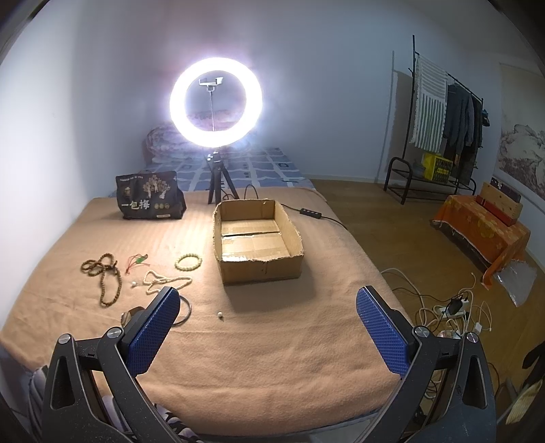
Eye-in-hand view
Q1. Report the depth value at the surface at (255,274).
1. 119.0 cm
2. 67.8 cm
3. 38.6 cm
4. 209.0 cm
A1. 3

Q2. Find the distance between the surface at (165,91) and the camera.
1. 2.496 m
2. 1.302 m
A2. 2

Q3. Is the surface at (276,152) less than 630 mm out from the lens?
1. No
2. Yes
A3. 1

